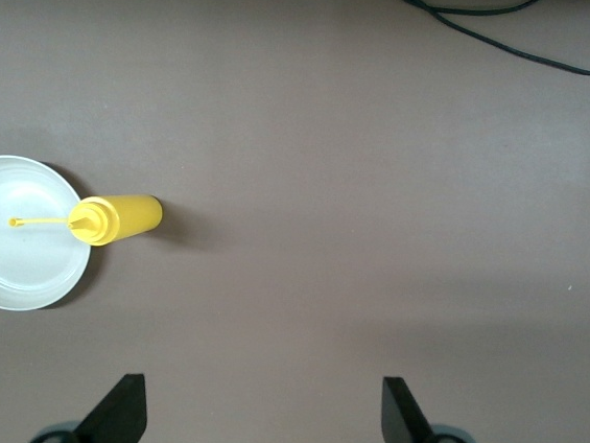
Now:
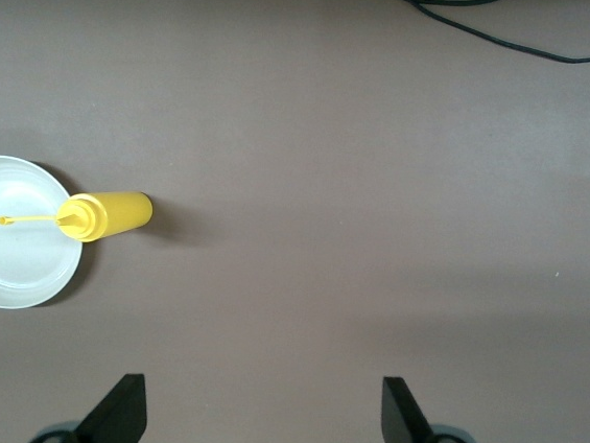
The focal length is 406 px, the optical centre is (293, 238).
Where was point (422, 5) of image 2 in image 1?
[439, 14]
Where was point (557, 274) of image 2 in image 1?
[569, 287]
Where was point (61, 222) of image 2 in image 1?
[73, 225]
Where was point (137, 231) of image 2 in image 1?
[145, 235]
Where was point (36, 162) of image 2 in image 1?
[46, 163]
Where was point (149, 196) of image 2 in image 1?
[160, 200]
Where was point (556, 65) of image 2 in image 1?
[573, 77]
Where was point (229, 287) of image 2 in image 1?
[237, 294]
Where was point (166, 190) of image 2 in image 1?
[176, 194]
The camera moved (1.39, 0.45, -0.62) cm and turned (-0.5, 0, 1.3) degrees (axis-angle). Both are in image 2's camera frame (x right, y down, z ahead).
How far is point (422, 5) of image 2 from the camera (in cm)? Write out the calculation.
In image 1: (439, 14)
Lens distortion: small
Corrected for the turn = (439, 14) rotated by (0.5, 0, -1.3) degrees = (435, 6)
Disparity in x = 435 − 422 = 13 px
Pixels from centre = 435 − 293 = 142 px
Depth = (focal length × move right − pixels from centre × move ahead) ÷ disparity = (406 × 1.39 − 142 × (-0.62)) ÷ 13 = (564.34 − (-88.04)) ÷ 13 = 652.38 ÷ 13 = 50.2 cm
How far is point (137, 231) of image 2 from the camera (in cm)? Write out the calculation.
In image 1: (145, 235)
Lens distortion: small
Corrected for the turn = (145, 235) rotated by (0.5, 0, -1.3) degrees = (145, 235)
Disparity in x = 145 − 137 = 8 px, too small to triangulate
Depth ≈ 53.7 cm
